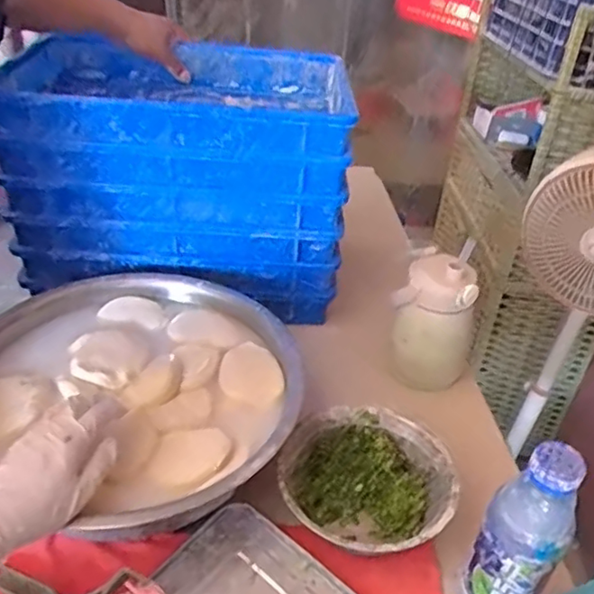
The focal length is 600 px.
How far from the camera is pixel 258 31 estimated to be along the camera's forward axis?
168.1cm

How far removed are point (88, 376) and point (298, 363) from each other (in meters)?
0.237

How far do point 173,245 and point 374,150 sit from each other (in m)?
1.144

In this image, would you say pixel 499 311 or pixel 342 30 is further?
pixel 342 30

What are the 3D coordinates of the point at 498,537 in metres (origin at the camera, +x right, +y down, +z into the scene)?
(0.171, 0.205, 0.501)

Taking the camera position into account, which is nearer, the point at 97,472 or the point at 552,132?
the point at 97,472

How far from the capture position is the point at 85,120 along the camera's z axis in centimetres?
74.0

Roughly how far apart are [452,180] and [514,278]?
471 mm

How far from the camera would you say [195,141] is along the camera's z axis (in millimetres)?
761

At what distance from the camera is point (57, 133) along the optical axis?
0.763 metres

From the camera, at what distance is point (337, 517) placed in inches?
25.83

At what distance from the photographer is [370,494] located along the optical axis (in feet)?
2.192

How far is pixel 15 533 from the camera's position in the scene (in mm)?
478

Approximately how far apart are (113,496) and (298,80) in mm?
691

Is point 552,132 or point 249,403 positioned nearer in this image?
point 249,403

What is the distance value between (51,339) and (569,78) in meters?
0.949

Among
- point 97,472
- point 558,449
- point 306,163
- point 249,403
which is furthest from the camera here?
point 306,163

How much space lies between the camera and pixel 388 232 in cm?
121.9

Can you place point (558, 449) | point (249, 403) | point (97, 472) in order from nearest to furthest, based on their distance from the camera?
1. point (558, 449)
2. point (97, 472)
3. point (249, 403)

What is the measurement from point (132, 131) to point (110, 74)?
297 mm

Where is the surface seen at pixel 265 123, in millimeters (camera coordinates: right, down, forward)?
(-38, -213, 742)

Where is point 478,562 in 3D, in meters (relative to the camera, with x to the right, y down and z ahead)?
(0.170, 0.248, 0.552)

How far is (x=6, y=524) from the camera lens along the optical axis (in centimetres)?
47.6
